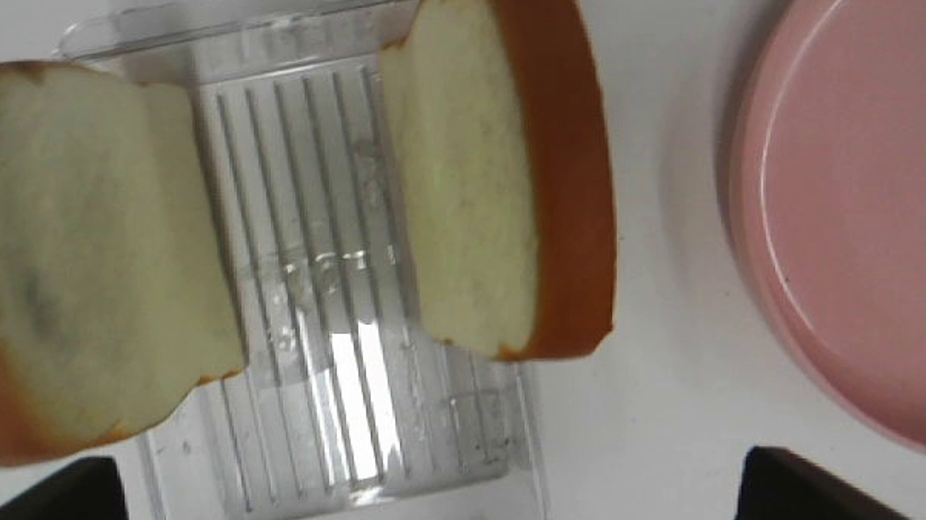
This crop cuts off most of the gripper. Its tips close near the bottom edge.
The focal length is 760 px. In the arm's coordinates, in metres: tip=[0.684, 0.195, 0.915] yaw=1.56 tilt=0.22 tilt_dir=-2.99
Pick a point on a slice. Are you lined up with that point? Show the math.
Slice: pixel (86, 300)
Spot straight below the gripper: (437, 331)
Error right in the picture ≈ -0.090 m
Error up in the picture ≈ 0.019 m
Picture right, in the arm's axes = (cos(yaw), sin(yaw)) = (cos(1.56), sin(1.56)) = (0.011, 1.000)
Picture up, in the arm's axes = (-sin(yaw), cos(yaw)) = (-1.000, 0.011)
Move = error right × picture right + error up × picture up = -0.090 × (0.011, 1.000) + 0.019 × (-1.000, 0.011) = (-0.020, -0.090) m
Target = tip + move = (0.684, 0.195) + (-0.020, -0.090) = (0.664, 0.105) m
Length of the move = √((-0.020)² + (-0.090)²) = 0.092 m
Lined up (within 0.02 m)? 0.092 ≥ 0.02, so no
